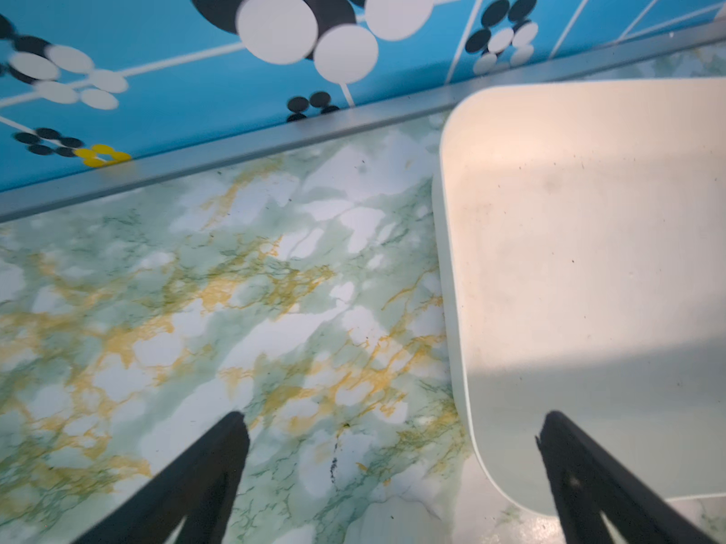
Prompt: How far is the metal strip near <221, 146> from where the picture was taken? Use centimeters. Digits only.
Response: 29

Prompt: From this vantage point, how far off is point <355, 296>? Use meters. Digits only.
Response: 0.26

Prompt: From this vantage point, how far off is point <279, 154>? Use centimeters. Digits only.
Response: 28

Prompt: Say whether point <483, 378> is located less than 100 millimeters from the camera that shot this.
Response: nope

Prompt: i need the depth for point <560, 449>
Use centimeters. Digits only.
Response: 8

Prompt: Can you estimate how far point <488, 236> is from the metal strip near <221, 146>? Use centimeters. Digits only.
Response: 26

